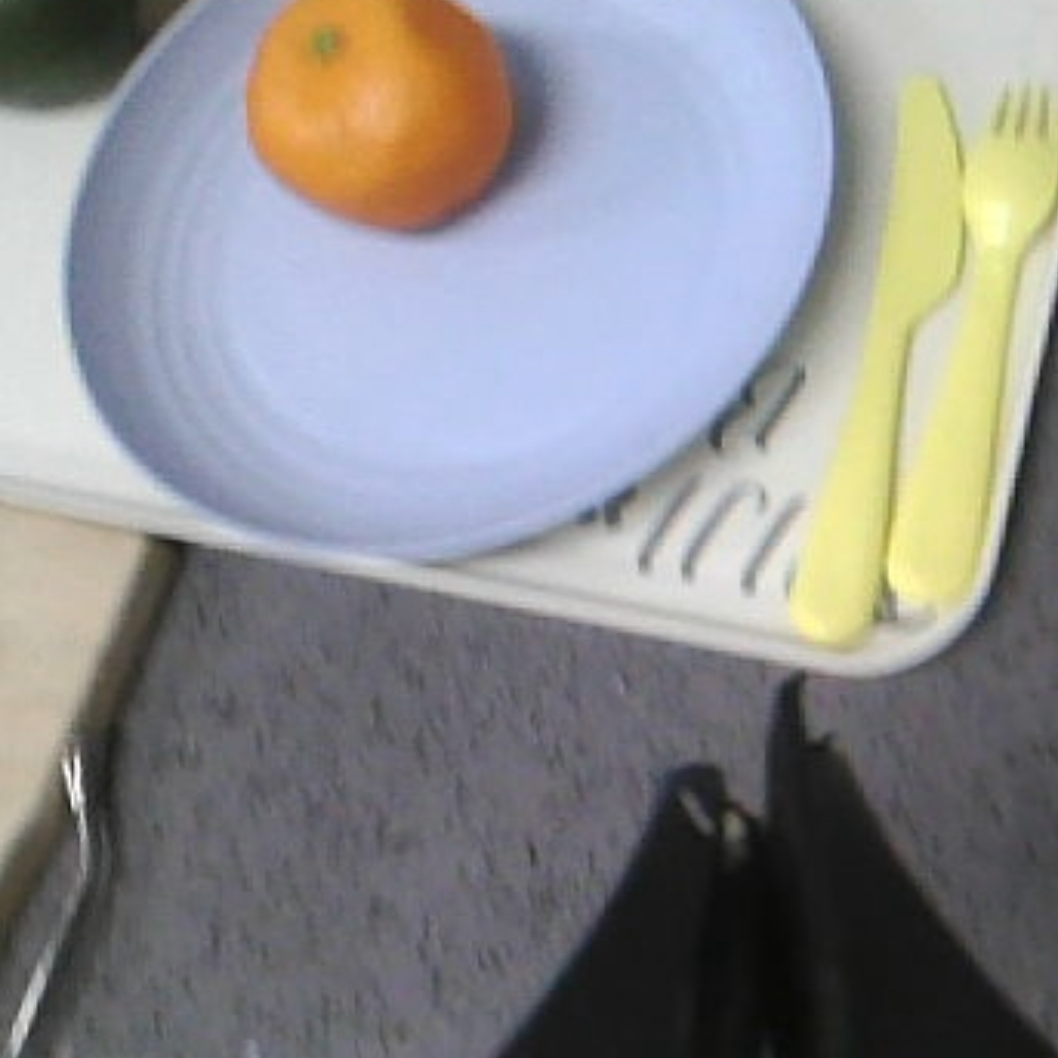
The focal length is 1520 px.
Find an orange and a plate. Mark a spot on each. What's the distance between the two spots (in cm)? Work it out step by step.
Orange: pixel (380, 103), depth ≈ 39.5 cm
Plate: pixel (340, 387), depth ≈ 43.5 cm
Gap across the image ≈ 7.4 cm
Depth gap = 43.5 − 39.5 = 4.0 cm
Distance = √(gap across the image² + depth gap²) = √(7.4² + 4.0²) = 8.4 cm
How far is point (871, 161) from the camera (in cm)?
42.6
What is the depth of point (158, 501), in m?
0.426
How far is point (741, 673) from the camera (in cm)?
38.4
